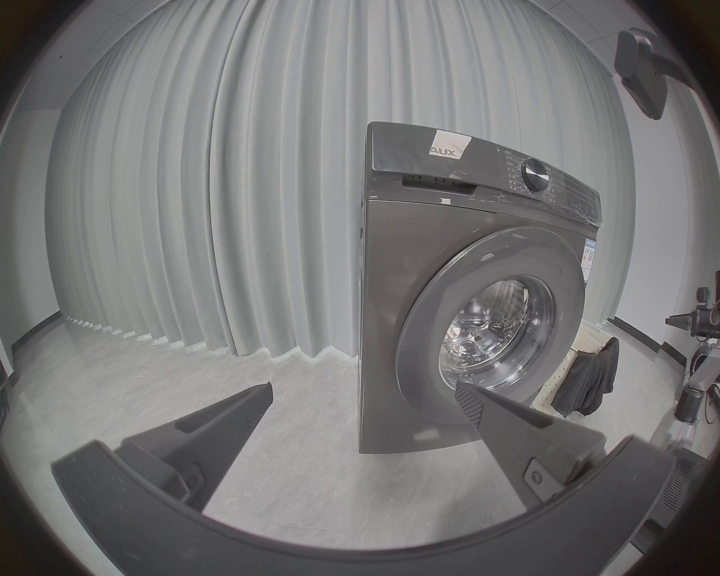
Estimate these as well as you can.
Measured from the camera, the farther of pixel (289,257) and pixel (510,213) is pixel (289,257).
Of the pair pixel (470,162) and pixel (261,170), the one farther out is pixel (261,170).
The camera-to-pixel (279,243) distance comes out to 854 mm.
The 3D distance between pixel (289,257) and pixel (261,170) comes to 404 mm.
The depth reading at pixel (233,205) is 744 mm.
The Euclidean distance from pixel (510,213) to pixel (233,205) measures 985 mm.
